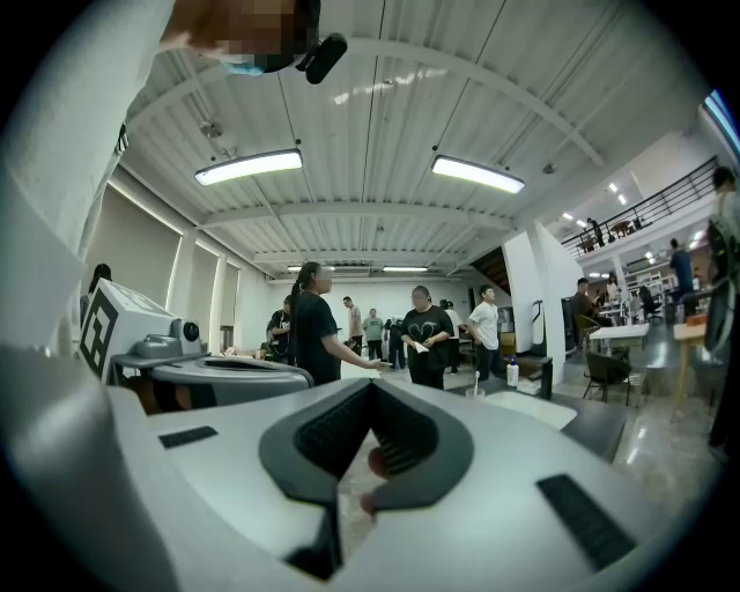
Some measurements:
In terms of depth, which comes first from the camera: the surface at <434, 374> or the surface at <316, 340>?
Pretty sure it's the surface at <316, 340>.
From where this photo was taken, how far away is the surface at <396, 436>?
The camera is 0.080 metres from the surface at <396, 436>.
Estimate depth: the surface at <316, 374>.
Around 0.782 metres.
